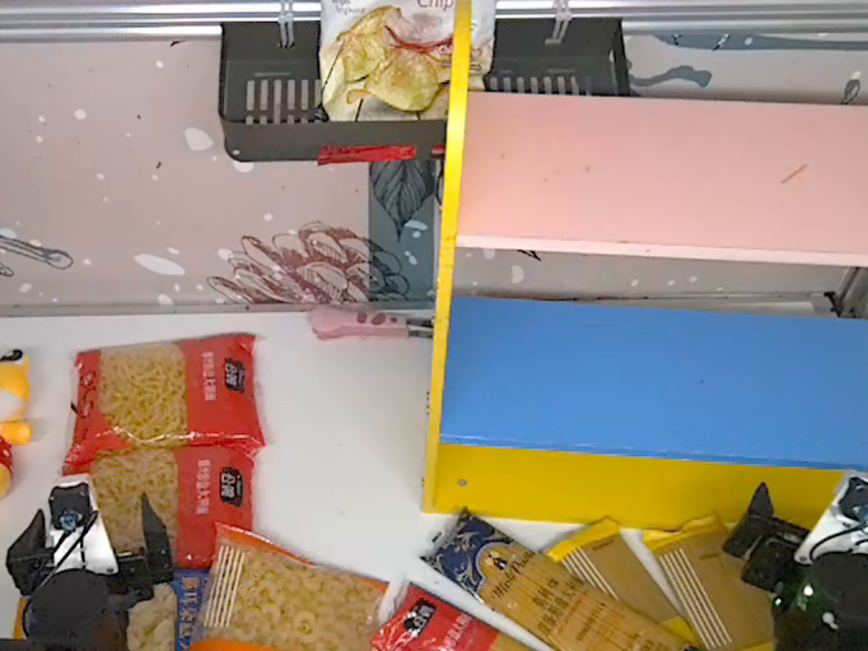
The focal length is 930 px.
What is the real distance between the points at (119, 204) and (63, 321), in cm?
19.7
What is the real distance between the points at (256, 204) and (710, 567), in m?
0.67
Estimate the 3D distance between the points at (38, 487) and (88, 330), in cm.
25.6
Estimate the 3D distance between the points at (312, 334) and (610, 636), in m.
0.53
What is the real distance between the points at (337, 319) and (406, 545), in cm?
33.5
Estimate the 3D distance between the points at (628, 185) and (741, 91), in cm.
39.0
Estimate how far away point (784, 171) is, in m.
0.77
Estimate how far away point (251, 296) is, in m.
1.27
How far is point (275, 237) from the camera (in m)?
1.20
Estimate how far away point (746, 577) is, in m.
0.86
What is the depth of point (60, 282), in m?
1.24
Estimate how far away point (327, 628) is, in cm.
89.2
